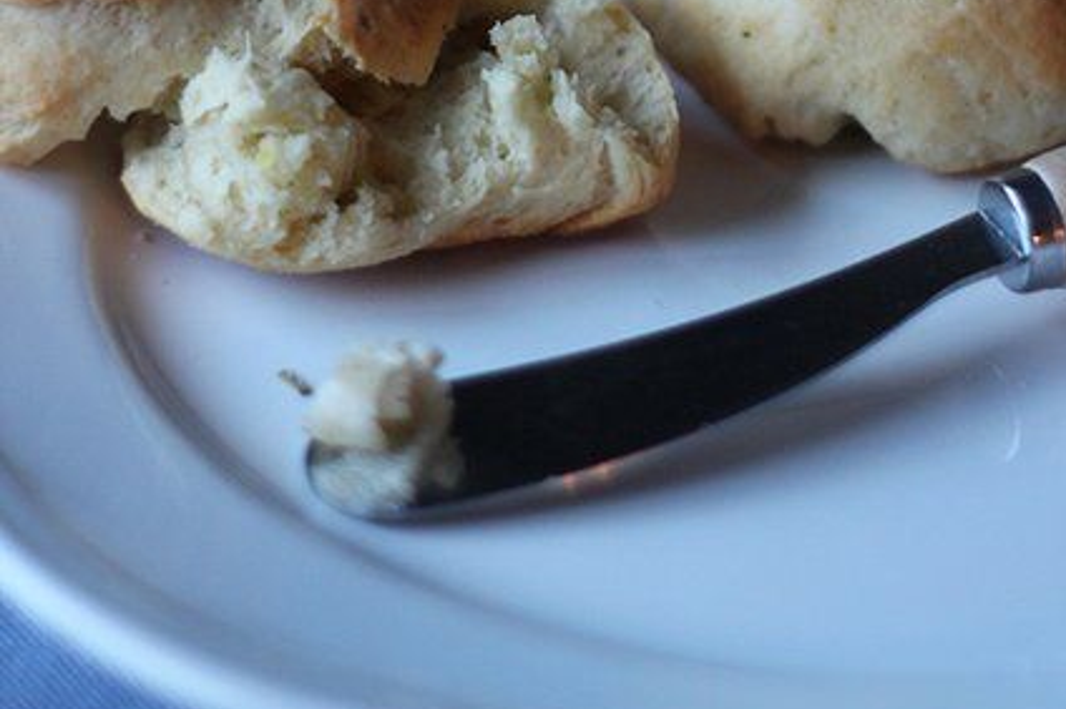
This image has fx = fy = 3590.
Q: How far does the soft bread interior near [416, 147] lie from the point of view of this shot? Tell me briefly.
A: Along the camera's viewing axis, the soft bread interior near [416, 147] is 0.398 metres out.
